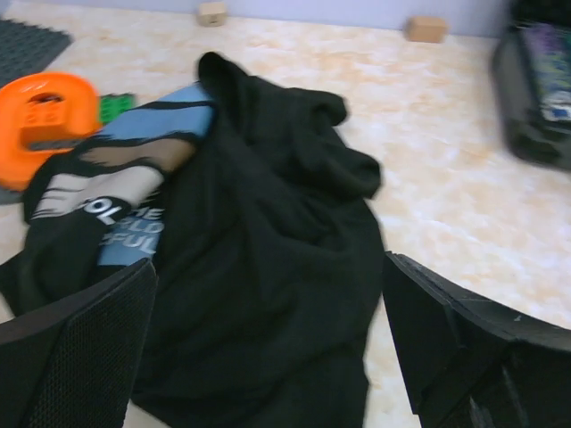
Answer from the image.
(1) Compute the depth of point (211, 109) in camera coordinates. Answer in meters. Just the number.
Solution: 0.338
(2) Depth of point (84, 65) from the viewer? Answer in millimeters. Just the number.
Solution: 437
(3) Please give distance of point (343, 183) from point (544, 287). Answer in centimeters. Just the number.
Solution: 20.4
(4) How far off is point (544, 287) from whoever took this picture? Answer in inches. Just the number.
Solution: 13.3
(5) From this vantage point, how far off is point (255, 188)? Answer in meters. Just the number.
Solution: 0.261
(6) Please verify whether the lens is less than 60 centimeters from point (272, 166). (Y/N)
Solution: Y.
